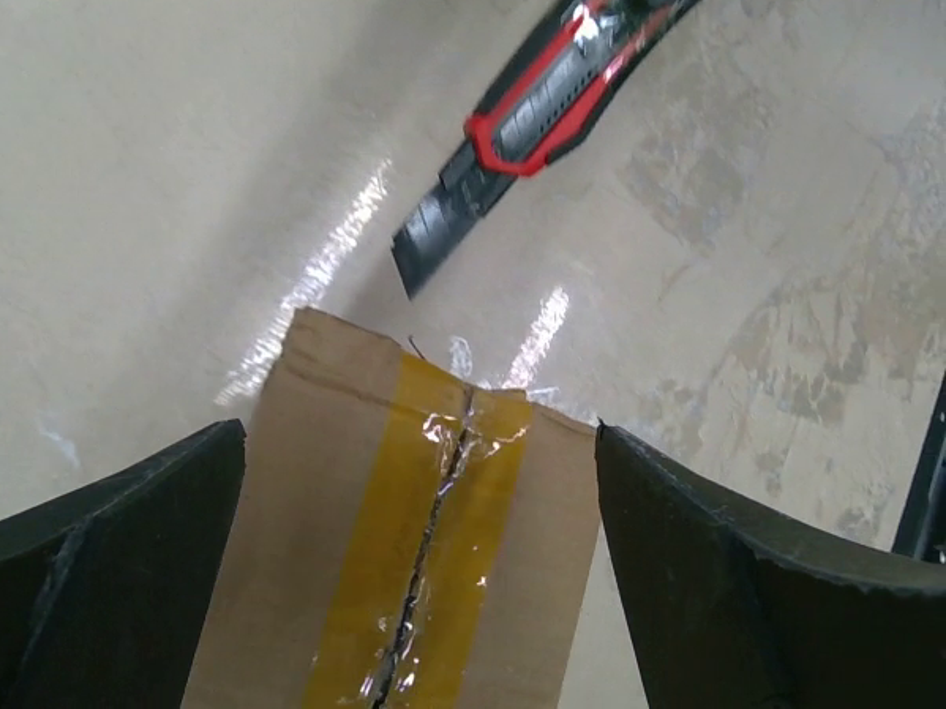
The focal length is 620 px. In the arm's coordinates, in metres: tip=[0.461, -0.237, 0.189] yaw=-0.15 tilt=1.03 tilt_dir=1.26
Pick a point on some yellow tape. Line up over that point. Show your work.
Yellow tape: at (411, 465)
Going straight down, the gripper lands at: (393, 437)
Error right in the image ~ 0.005 m
Error up in the image ~ -0.007 m
Image right, in the arm's axes = (cos(yaw), sin(yaw)) = (cos(-0.15), sin(-0.15)) = (0.989, -0.149)
Image up, in the arm's axes = (-sin(yaw), cos(yaw)) = (0.149, 0.989)
Move = error right * image right + error up * image up = 0.005 * (0.989, -0.149) + (-0.007) * (0.149, 0.989) = (0.004, -0.008) m
New position = tip + move = (0.461, -0.237) + (0.004, -0.008) = (0.465, -0.245) m
Length of the move = sqrt(0.004**2 + (-0.008)**2) = 0.009 m
Already lined up (within 0.02 m)? 0.009 < 0.02, so yes
